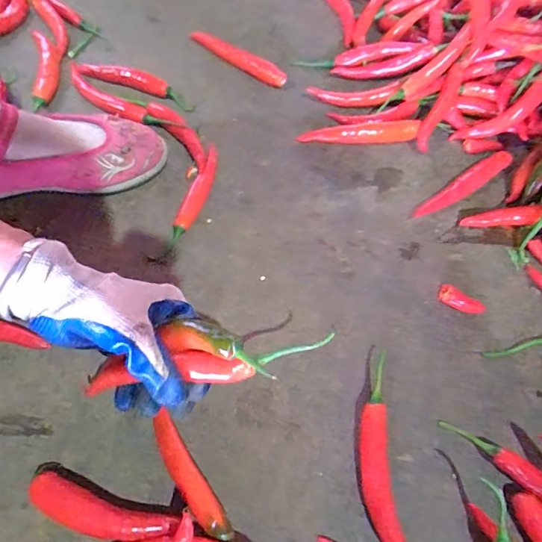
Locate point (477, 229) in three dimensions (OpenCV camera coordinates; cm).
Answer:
(21.5, -4.3, 45.1)

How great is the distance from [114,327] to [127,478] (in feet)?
0.440

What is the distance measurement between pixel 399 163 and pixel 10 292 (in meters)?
0.400

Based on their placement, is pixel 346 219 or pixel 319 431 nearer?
pixel 319 431

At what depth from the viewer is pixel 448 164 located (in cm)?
49.3

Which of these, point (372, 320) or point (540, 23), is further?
point (540, 23)

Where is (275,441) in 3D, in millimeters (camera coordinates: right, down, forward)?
(3, 139, 352)

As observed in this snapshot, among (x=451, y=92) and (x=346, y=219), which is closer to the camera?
(x=346, y=219)

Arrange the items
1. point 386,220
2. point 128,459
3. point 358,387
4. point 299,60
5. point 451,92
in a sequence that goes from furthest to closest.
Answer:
point 299,60
point 451,92
point 386,220
point 358,387
point 128,459

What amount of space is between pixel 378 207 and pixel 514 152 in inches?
6.82

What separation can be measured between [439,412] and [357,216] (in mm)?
205

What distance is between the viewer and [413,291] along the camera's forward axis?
1.367 feet

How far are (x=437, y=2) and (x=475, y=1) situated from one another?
4.4 centimetres

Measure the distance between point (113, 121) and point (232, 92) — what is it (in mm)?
158

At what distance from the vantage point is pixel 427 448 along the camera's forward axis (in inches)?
13.74

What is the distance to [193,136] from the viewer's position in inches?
18.55

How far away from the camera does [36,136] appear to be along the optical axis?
0.408 metres

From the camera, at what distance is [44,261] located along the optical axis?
0.282 meters

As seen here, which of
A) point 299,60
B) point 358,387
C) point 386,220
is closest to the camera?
point 358,387

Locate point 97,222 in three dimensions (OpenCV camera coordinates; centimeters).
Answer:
(-17.5, -4.9, 43.7)

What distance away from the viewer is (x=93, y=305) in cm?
28.1

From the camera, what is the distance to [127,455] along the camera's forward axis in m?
0.340

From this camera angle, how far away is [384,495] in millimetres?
318
